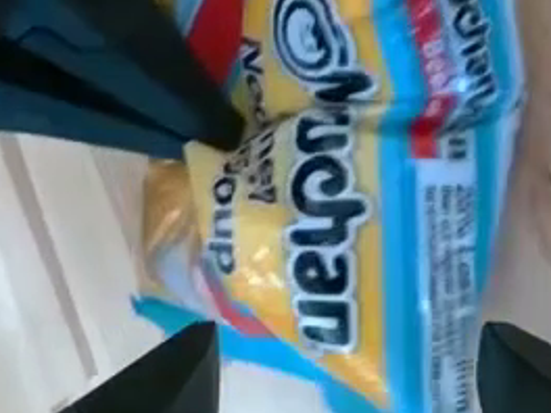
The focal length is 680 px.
Between point (13,228) and point (284,65), the one lying at greater depth is point (13,228).
Point (234,334) lies at a distance from point (284,65) of about 0.065 meters.
Point (234,334) is at a depth of 0.163 meters.
In this image, the depth of point (533,328) is roughly 0.145 meters.
In camera coordinates, point (264,378) has a depth of 0.202 meters.
Point (264,378) and point (13,228) sit about 0.165 meters from each other.
In this photo, of point (90,349) and point (414,172), the more distant one is point (90,349).
